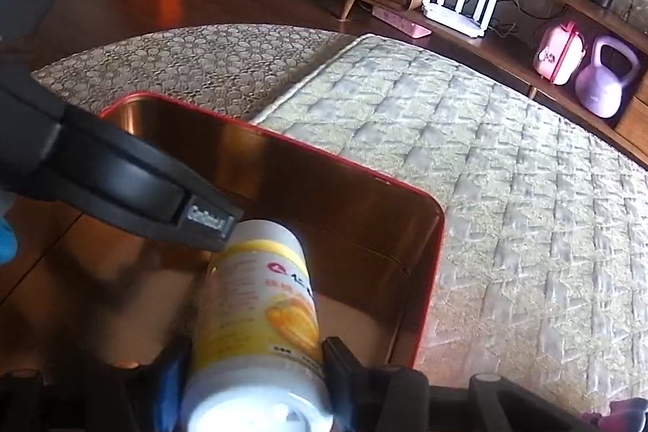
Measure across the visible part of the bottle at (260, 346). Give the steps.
True size ≈ 3.5 cm
Edges: (192, 357), (319, 337)
Apparent size = sqrt((319 - 192)^2 + (357 - 337)^2) = 129 px
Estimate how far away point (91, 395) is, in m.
0.08
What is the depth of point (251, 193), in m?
0.27
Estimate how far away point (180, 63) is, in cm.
40.5
